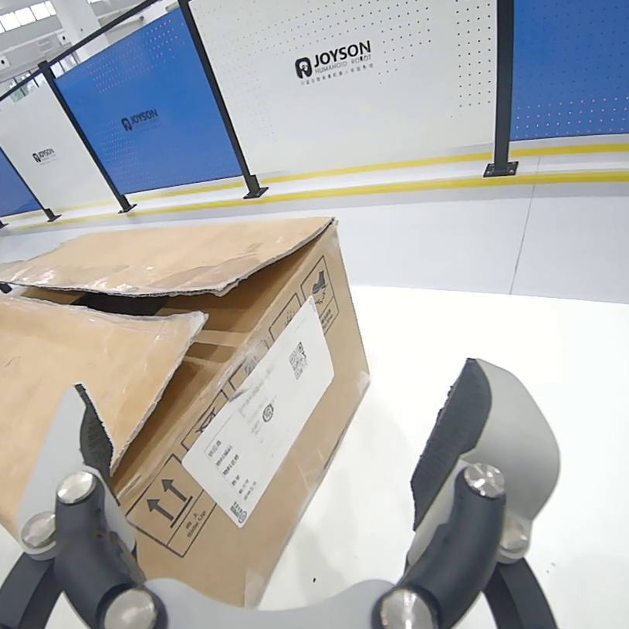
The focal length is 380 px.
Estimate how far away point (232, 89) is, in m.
2.089
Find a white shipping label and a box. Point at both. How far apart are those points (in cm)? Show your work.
White shipping label: pixel (240, 450), depth ≈ 20.1 cm
Box: pixel (220, 331), depth ≈ 20.1 cm
Difference across the image ≈ 6.4 cm
Depth difference = 20.1 − 20.1 = 0.0 cm
Straight-line distance = √(difference across the image² + depth difference²) = √(6.4² + 0.0²) = 6.4 cm
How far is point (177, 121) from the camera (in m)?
2.381
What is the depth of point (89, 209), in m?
3.446
